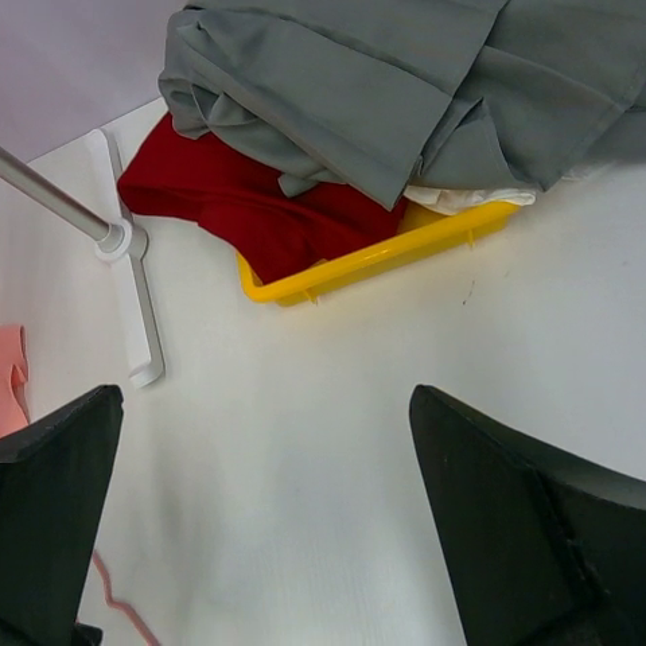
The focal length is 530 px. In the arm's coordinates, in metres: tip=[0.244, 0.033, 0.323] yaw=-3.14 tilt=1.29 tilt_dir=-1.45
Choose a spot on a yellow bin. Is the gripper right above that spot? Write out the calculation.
Yellow bin: at (428, 232)
Going straight down, the gripper lands at: (419, 493)
Gap right in the picture ≈ 0.036 m
Gap up in the picture ≈ 0.195 m
Picture right, in the arm's axes = (cos(yaw), sin(yaw)) = (cos(-3.14), sin(-3.14)) = (-1.000, -0.002)
Picture up, in the arm's axes = (-sin(yaw), cos(yaw)) = (0.002, -1.000)
Move = gap right × picture right + gap up × picture up = 0.036 × (-1.000, -0.002) + 0.195 × (0.002, -1.000) = (-0.036, -0.195) m
Target = tip + move = (0.244, 0.033) + (-0.036, -0.195) = (0.208, -0.162) m
Distance to move = √((-0.036)² + (-0.195)²) = 0.198 m
Lined up (within 0.02 m)? 0.198 ≥ 0.02, so no
